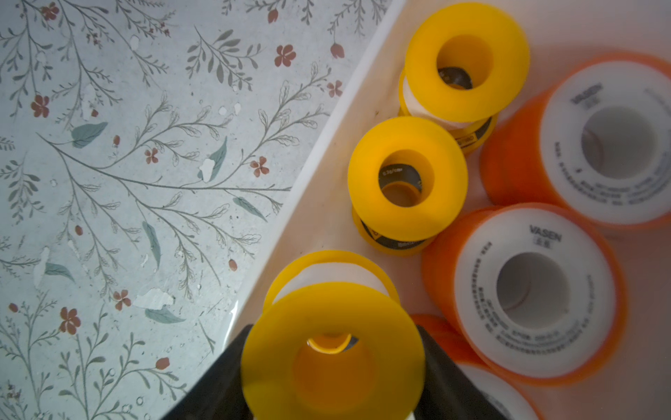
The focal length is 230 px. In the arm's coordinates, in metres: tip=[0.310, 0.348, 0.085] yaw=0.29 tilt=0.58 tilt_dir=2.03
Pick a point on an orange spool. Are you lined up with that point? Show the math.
Orange spool: pixel (522, 277)
Spot straight below the gripper: (344, 295)
Error right in the picture ≈ 0.095 m
Error up in the picture ≈ 0.020 m
Picture right, in the arm's axes = (cos(yaw), sin(yaw)) = (cos(0.29), sin(0.29)) = (0.958, 0.286)
Picture up, in the arm's axes = (-sin(yaw), cos(yaw)) = (-0.286, 0.958)
Move = error right * picture right + error up * picture up = 0.095 * (0.958, 0.286) + 0.020 * (-0.286, 0.958) = (0.085, 0.046) m
Goal = tip + move = (0.310, 0.348) + (0.085, 0.046) = (0.395, 0.394) m
Length of the move = sqrt(0.085^2 + 0.046^2) = 0.097 m
Lined up (within 0.02 m)? 0.097 >= 0.02, so no
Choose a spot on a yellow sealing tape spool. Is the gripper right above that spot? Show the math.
Yellow sealing tape spool: pixel (409, 155)
Spot straight below the gripper: (344, 295)
Error right in the picture ≈ 0.037 m
Error up in the picture ≈ 0.078 m
Picture right, in the arm's axes = (cos(yaw), sin(yaw)) = (cos(0.29), sin(0.29)) = (0.958, 0.286)
Picture up, in the arm's axes = (-sin(yaw), cos(yaw)) = (-0.286, 0.958)
Move = error right * picture right + error up * picture up = 0.037 * (0.958, 0.286) + 0.078 * (-0.286, 0.958) = (0.013, 0.085) m
Goal = tip + move = (0.310, 0.348) + (0.013, 0.085) = (0.323, 0.433) m
Length of the move = sqrt(0.013^2 + 0.085^2) = 0.086 m
Lined up (within 0.02 m)? 0.086 >= 0.02, so no
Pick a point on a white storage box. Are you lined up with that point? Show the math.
White storage box: pixel (574, 29)
Spot straight below the gripper: (344, 295)
Error right in the picture ≈ 0.152 m
Error up in the picture ≈ 0.166 m
Picture right, in the arm's axes = (cos(yaw), sin(yaw)) = (cos(0.29), sin(0.29)) = (0.958, 0.286)
Picture up, in the arm's axes = (-sin(yaw), cos(yaw)) = (-0.286, 0.958)
Move = error right * picture right + error up * picture up = 0.152 * (0.958, 0.286) + 0.166 * (-0.286, 0.958) = (0.098, 0.203) m
Goal = tip + move = (0.310, 0.348) + (0.098, 0.203) = (0.408, 0.551) m
Length of the move = sqrt(0.098^2 + 0.203^2) = 0.225 m
Lined up (within 0.02 m)? 0.225 >= 0.02, so no
